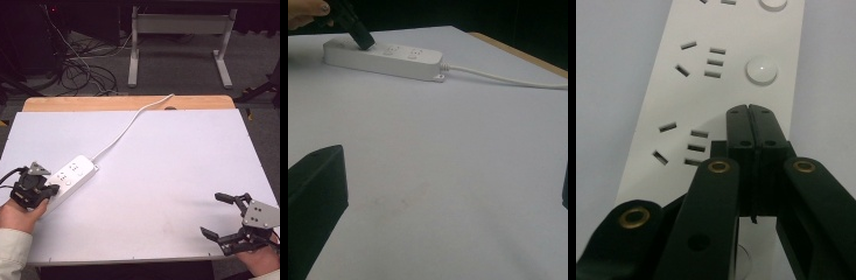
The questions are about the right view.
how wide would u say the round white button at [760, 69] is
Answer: 0.6 in
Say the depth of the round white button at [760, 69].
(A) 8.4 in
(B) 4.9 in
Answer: B
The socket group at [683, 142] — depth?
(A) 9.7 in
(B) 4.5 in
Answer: B
